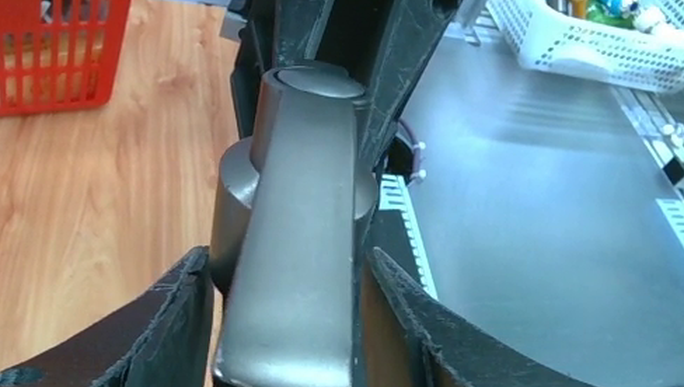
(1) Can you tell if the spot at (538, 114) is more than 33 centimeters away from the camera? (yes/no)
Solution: Yes
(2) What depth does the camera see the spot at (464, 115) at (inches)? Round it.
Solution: 30 inches
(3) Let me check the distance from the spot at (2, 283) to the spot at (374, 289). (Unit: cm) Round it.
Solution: 42 centimeters
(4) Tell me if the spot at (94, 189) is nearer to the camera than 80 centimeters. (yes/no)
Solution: Yes
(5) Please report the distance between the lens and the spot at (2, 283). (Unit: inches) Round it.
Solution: 18 inches
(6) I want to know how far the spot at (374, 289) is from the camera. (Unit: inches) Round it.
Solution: 5 inches
